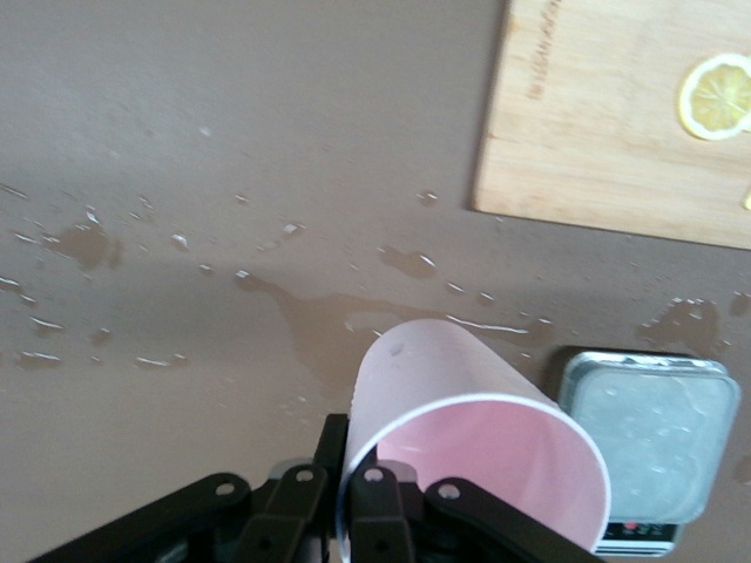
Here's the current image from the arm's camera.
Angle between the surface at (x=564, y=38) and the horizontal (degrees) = 3
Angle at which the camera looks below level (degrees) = 76
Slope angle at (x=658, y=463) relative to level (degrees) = 1
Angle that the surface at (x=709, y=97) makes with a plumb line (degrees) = 88
